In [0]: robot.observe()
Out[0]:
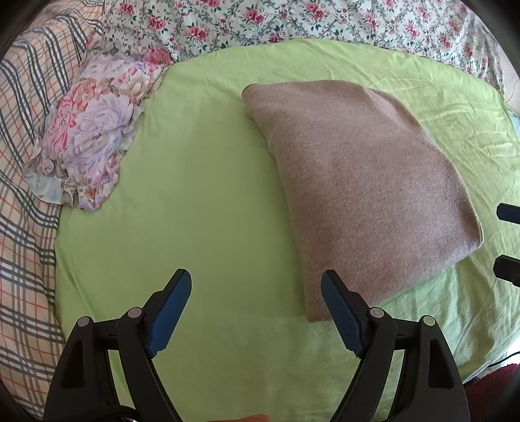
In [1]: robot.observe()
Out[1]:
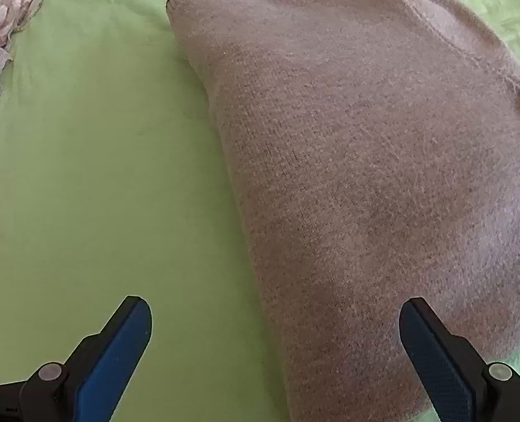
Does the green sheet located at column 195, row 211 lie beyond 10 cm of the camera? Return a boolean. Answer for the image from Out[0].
true

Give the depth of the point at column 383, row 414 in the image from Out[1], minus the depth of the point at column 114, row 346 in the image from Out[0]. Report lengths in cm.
6.7 cm

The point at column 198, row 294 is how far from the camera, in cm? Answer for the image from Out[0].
20.0 cm

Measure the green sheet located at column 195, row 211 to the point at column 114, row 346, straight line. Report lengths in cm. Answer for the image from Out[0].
19.9 cm

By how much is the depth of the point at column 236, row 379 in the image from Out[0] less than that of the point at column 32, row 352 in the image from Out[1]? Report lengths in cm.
4.4 cm

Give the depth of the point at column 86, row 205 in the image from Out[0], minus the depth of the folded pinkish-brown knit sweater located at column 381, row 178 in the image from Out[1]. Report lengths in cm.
12.1 cm

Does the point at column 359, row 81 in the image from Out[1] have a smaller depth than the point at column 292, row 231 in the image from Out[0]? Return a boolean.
true

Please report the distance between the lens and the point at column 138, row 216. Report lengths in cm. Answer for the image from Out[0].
25.9 cm

